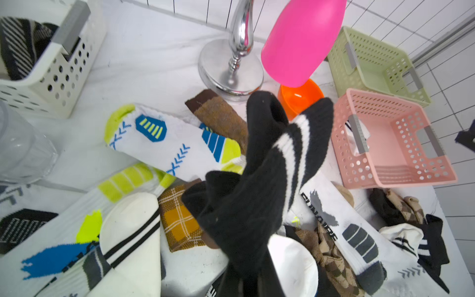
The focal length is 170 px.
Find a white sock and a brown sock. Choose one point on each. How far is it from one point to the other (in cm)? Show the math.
White sock: at (187, 151), depth: about 26.0 cm
Brown sock: at (208, 106), depth: about 28.4 cm
Difference across the image: about 7.6 cm
Depth difference = 28.4 - 26.0 = 2.4 cm
Straight-line distance = sqrt(difference across the image^2 + depth difference^2) = sqrt(7.6^2 + 2.4^2) = 8.0 cm
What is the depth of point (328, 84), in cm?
48.7
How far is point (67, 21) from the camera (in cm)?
21.3
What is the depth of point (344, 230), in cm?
31.0
